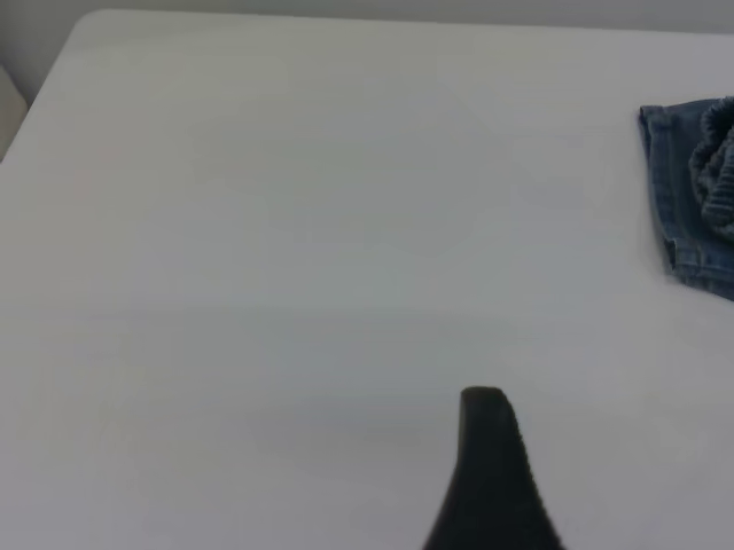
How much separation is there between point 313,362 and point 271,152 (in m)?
0.213

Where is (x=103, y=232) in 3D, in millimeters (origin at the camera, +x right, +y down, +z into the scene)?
(-211, -40, 552)

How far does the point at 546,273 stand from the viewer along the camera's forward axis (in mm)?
527

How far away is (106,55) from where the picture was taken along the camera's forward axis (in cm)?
68.4

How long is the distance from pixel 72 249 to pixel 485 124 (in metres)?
0.359

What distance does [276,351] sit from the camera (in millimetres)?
487

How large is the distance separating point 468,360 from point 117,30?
0.498 metres

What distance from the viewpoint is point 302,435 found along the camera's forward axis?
450 millimetres

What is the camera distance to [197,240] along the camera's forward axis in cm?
54.7

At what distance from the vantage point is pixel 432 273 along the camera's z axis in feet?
1.729

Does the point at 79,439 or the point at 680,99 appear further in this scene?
the point at 680,99

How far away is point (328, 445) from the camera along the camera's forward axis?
1.464 ft

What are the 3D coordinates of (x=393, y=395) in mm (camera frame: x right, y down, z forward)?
(13, 75, 466)

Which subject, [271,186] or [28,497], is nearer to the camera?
[28,497]

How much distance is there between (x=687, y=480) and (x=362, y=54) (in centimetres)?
47.3

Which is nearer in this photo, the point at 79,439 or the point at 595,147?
the point at 79,439

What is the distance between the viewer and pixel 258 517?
0.420m

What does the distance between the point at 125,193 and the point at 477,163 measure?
292mm

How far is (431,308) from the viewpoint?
0.508m

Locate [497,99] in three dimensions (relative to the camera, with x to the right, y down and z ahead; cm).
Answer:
(11.2, -16.9, 64.6)

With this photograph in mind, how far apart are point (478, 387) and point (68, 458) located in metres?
0.264
